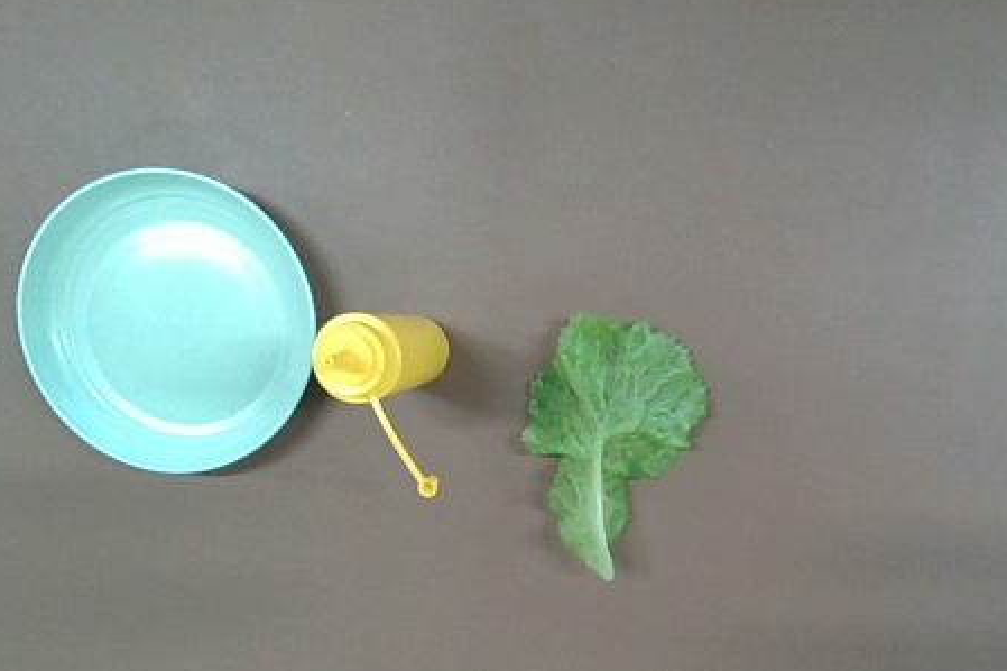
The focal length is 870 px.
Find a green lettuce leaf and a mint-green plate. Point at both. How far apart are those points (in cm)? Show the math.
Green lettuce leaf: at (620, 402), depth ≈ 57.9 cm
Mint-green plate: at (164, 295), depth ≈ 58.2 cm
Difference in the image plane ≈ 31.6 cm
Depth difference = 58.2 - 57.9 = 0.3 cm
Distance = √(difference in the image plane² + depth difference²) = √(31.6² + 0.3²) = 31.6 cm
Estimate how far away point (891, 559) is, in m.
0.611
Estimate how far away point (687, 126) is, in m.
0.564
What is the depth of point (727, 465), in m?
0.603
